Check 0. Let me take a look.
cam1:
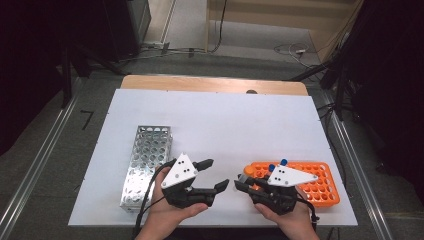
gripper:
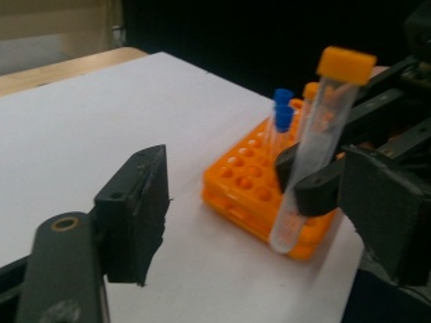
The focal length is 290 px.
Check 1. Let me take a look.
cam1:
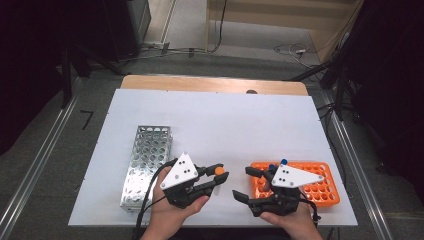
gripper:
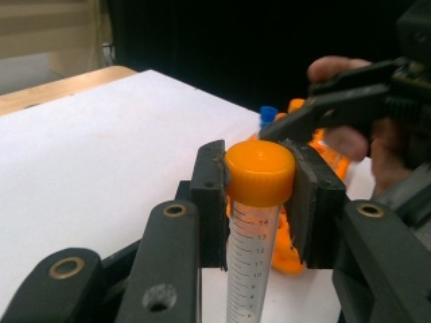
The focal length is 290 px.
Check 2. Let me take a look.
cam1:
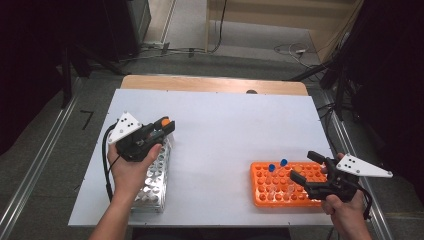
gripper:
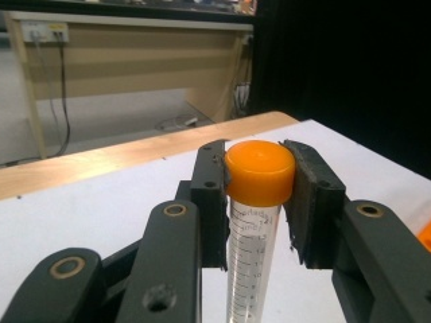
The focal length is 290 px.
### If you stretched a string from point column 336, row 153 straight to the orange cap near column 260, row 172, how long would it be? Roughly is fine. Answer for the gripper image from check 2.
Roughly 21 in

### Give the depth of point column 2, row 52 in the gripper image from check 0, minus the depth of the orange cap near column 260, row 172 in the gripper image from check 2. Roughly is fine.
74 in

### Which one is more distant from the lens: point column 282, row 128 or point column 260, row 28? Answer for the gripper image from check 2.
Point column 260, row 28

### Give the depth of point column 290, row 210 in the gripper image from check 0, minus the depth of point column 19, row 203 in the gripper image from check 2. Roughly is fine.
-8 in

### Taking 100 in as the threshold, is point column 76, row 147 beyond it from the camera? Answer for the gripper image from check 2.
No

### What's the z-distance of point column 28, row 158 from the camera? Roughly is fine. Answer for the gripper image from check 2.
Roughly 62 in

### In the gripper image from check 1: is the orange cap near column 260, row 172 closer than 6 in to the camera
Yes

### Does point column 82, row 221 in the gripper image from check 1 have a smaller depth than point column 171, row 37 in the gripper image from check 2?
Yes

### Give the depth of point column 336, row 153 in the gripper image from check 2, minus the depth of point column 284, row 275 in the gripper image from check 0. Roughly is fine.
12 in

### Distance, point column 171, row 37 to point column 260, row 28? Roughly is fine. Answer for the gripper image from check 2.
Roughly 19 in

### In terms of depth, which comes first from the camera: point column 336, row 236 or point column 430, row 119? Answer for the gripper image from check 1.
Point column 336, row 236

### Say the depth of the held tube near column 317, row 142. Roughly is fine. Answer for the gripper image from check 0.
Roughly 5 in

